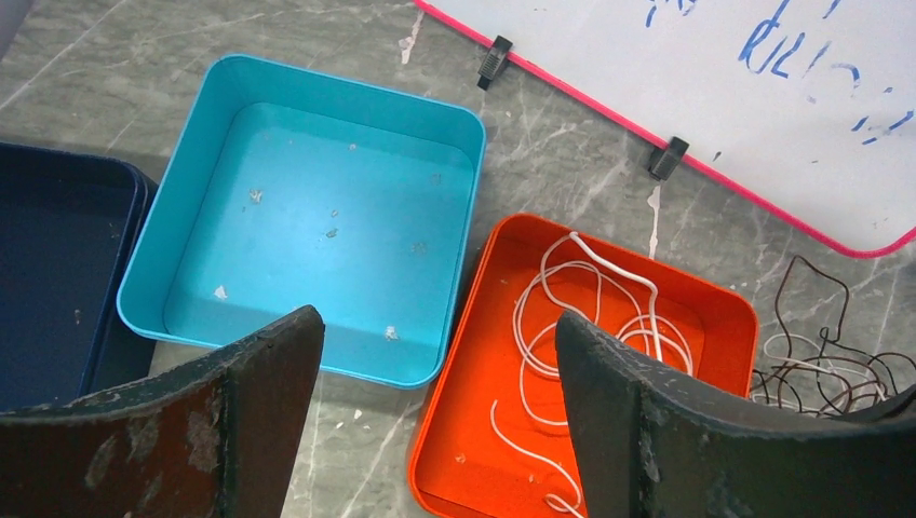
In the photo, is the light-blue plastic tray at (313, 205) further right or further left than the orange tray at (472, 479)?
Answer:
Left
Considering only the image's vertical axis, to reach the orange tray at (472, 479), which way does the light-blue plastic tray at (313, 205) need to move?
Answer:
Down
